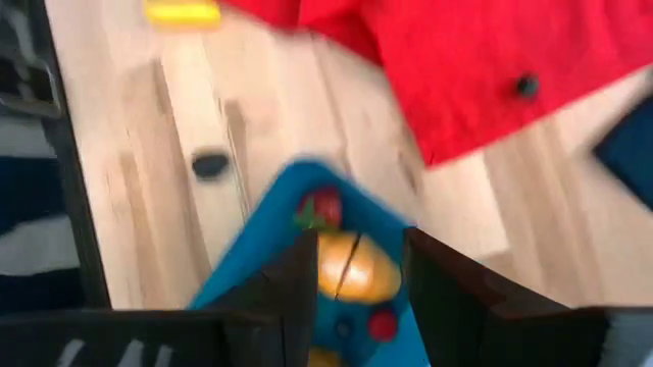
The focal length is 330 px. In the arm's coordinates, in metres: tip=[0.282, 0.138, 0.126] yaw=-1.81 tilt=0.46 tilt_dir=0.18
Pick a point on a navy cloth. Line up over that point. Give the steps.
Navy cloth: at (31, 182)
Going straight down, the gripper lands at: (384, 220)
Offset right in the picture ≈ -0.307 m
Offset up in the picture ≈ 0.029 m
Picture right, in the arm's axes = (cos(yaw), sin(yaw)) = (cos(-1.81), sin(-1.81)) = (-0.237, -0.972)
Picture up, in the arm's axes = (-sin(yaw), cos(yaw)) = (0.972, -0.237)
Move = offset right × picture right + offset up × picture up = -0.307 × (-0.237, -0.972) + 0.029 × (0.972, -0.237) = (0.101, 0.292) m
Target = tip + move = (0.282, 0.138) + (0.101, 0.292) = (0.383, 0.430) m
Length of the move = √(0.101² + 0.292²) = 0.309 m
Lined up before moving (within 0.02 m)? 0.309 ≥ 0.02, so no
